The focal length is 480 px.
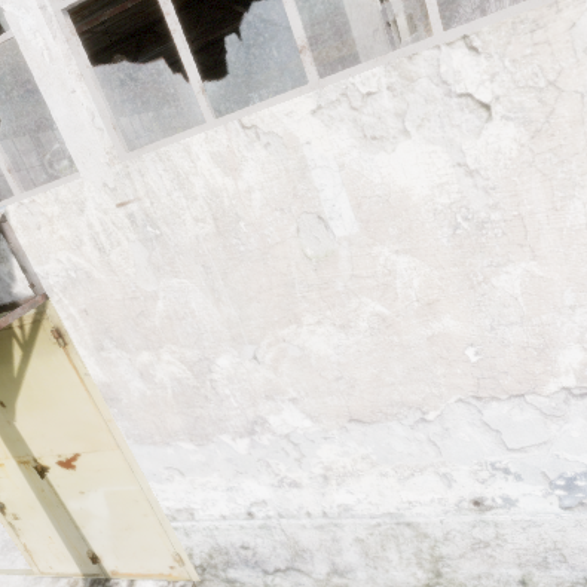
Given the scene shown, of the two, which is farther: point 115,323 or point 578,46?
point 115,323

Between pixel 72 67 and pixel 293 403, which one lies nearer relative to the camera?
pixel 72 67

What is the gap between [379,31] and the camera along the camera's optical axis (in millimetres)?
6678

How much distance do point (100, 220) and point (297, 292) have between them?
6.31 feet

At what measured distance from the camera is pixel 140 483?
5.78m

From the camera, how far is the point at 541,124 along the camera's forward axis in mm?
2984

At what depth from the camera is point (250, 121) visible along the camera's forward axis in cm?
350

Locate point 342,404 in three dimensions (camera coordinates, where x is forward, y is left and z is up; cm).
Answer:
(447, -45, -99)

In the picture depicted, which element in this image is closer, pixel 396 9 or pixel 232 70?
pixel 396 9

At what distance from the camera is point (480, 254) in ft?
11.4

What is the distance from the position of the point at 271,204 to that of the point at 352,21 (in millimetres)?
4588

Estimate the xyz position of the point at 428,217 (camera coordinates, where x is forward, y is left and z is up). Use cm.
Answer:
(347, -100, 58)

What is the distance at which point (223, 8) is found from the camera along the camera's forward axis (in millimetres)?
18761

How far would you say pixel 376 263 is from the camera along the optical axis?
12.3 ft

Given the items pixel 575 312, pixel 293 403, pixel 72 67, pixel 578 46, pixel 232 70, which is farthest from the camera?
pixel 232 70

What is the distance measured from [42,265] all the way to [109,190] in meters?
1.22

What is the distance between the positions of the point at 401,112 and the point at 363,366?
2149 mm

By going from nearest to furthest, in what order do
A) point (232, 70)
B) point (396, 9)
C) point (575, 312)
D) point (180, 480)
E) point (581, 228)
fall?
point (581, 228), point (575, 312), point (180, 480), point (396, 9), point (232, 70)

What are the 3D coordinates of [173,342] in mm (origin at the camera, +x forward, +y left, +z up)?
(4702, 1166, -447)

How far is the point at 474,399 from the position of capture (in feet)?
13.3

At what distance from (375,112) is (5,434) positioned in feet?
19.2

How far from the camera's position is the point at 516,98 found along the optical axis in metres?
2.96

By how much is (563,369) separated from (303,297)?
2.09m
